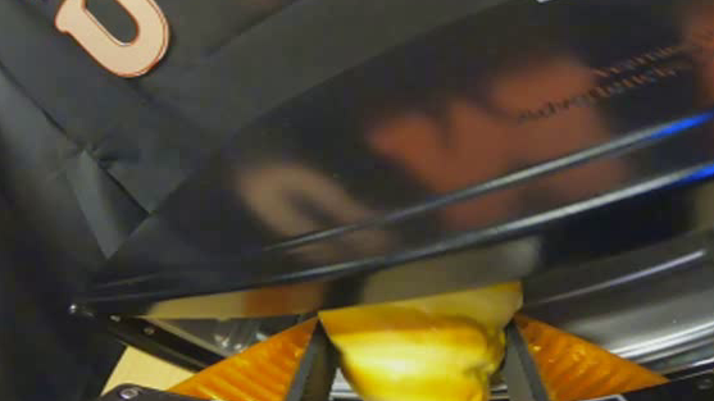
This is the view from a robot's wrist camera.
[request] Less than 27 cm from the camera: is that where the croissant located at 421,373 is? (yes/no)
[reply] yes
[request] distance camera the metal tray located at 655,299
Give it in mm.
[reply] 128 mm or so.
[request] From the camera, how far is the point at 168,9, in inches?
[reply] Approximately 27.9 in.
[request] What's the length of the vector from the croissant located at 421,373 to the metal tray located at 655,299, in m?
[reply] Looks like 0.097 m.
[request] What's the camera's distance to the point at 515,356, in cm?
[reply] About 11.2 cm from the camera.
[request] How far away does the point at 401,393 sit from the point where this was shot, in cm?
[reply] 11.8 cm or so.
